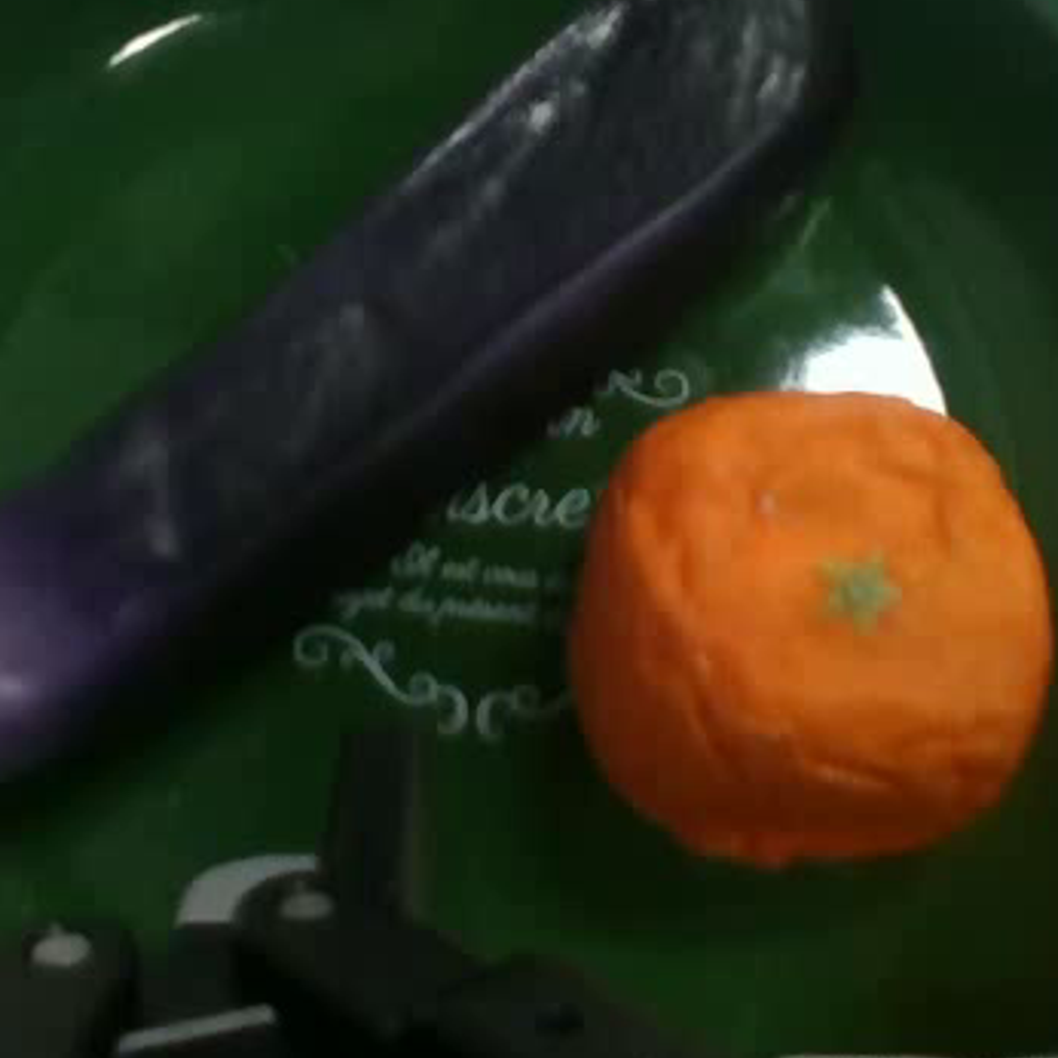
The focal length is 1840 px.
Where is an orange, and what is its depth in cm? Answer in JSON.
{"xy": [811, 631], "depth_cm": 21.7}
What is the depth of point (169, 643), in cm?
23.4
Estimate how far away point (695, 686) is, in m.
0.218
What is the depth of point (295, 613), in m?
0.252
